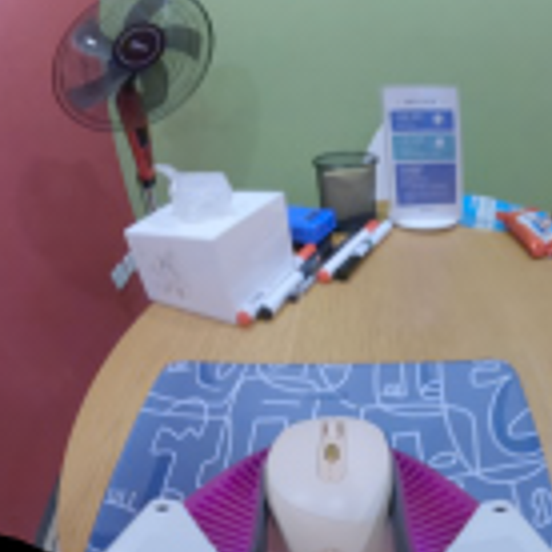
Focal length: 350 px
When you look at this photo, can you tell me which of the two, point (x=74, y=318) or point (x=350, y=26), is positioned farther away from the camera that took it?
Point (x=74, y=318)
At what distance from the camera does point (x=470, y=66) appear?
Roughly 88.4 centimetres
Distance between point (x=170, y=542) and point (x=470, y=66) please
Roughly 131.6 centimetres
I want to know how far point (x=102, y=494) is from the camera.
Roughly 19.7 centimetres
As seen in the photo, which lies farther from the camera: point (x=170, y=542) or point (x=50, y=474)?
Point (x=50, y=474)
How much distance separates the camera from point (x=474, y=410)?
Roughly 20.4 centimetres
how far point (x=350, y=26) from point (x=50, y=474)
Roughly 176.8 centimetres
